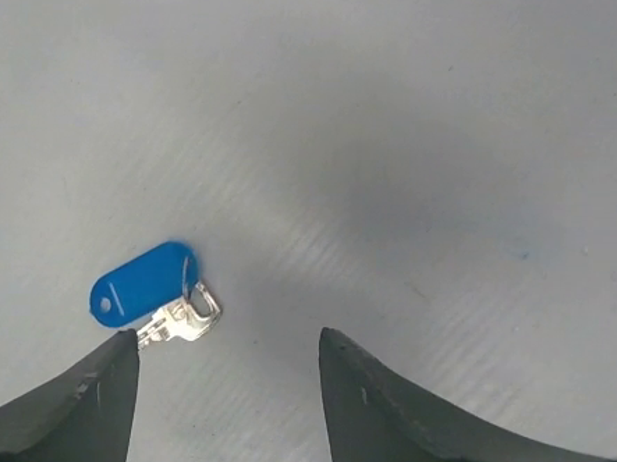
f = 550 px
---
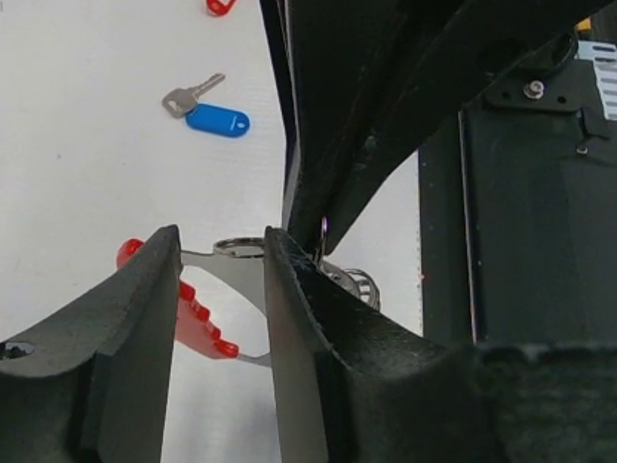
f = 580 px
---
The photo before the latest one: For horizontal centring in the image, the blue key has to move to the right.
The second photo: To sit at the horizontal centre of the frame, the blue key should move right.
